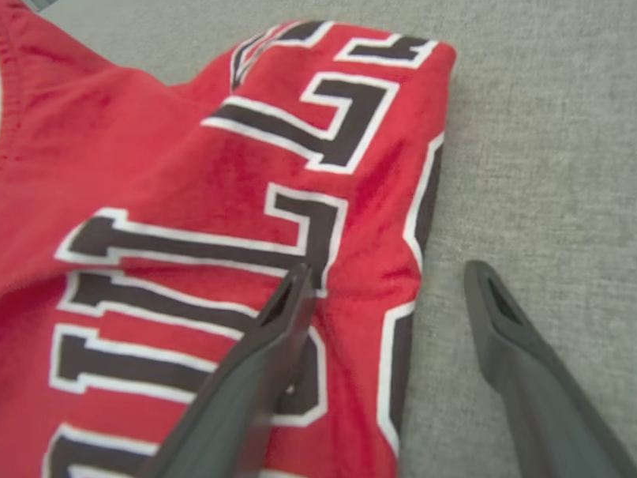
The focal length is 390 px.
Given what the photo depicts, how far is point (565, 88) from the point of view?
0.103 m

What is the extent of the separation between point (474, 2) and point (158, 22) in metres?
0.196

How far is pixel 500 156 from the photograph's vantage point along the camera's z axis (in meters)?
0.103

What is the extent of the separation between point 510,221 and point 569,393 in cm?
4.5

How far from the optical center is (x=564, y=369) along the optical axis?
0.216ft

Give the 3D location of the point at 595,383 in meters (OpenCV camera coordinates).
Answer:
(0.055, 0.029, 0.070)

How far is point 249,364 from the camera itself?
78 mm

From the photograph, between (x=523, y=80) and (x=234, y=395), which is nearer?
(x=234, y=395)

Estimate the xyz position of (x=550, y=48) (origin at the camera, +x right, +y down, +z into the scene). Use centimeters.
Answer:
(7.2, -6.0, 11.2)

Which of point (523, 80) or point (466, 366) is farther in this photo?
point (523, 80)

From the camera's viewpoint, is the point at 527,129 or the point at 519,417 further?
the point at 527,129

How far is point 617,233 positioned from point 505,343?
0.038m

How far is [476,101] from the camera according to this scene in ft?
0.377

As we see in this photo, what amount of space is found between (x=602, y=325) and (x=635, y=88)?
68 mm

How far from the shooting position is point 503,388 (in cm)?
7.3

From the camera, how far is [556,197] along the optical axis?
0.295 feet

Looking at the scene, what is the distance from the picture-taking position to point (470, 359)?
85mm

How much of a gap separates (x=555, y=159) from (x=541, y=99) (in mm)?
22

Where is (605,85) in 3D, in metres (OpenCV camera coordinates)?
(0.080, -0.043, 0.098)

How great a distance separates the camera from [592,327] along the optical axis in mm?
74

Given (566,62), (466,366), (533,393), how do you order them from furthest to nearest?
(566,62)
(466,366)
(533,393)

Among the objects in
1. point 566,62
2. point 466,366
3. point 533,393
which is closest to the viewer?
point 533,393

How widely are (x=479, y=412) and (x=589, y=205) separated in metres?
0.055
